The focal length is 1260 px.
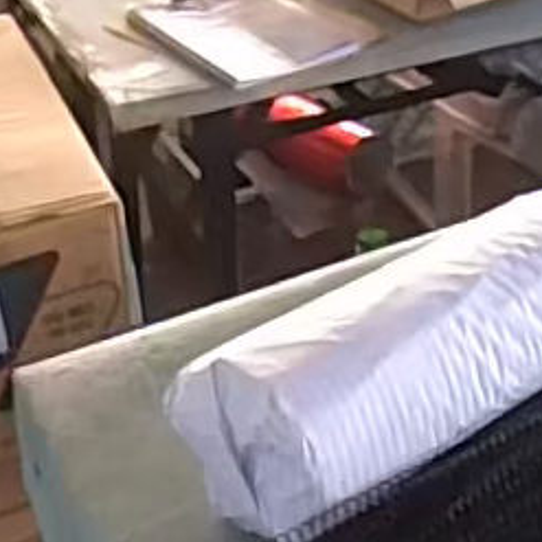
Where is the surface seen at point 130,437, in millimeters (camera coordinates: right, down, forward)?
(-76, 89, 691)

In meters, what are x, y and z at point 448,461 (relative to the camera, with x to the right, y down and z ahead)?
(0.086, 0.092, 0.620)

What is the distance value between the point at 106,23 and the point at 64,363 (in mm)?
713

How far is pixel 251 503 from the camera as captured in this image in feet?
1.931

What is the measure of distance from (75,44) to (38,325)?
0.363m

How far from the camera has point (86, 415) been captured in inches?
27.81

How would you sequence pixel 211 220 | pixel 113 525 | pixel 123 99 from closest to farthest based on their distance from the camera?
pixel 113 525 → pixel 123 99 → pixel 211 220

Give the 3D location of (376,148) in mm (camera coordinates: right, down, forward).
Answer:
(169, -198, 2012)

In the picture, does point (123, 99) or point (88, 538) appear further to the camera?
point (123, 99)

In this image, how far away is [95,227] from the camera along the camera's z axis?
110.0cm

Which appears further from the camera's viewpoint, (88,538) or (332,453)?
(88,538)

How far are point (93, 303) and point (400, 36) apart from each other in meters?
0.491

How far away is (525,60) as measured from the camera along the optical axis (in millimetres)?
1542

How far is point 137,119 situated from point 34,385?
563mm

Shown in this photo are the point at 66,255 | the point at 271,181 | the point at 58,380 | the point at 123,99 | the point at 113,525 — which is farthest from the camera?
the point at 271,181

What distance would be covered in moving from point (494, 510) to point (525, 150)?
1.195 metres

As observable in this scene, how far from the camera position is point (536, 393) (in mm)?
630

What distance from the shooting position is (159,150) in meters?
1.660

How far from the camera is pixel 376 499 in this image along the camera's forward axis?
1.910ft

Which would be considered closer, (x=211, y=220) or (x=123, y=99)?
(x=123, y=99)

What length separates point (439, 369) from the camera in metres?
0.594

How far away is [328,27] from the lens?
1.418 meters

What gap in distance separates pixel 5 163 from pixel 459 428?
65.3 centimetres
